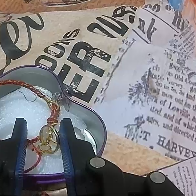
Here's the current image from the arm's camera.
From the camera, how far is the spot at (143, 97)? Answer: It's roughly 19.6 centimeters from the lens.
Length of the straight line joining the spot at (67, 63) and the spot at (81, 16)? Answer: I'd say 9.0 centimeters.
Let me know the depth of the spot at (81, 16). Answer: Somewhere near 25.2 centimeters.
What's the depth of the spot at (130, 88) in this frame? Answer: Looks like 20.1 centimeters.
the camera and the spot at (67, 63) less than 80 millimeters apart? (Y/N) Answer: N
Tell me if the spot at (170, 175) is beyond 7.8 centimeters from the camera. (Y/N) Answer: Y
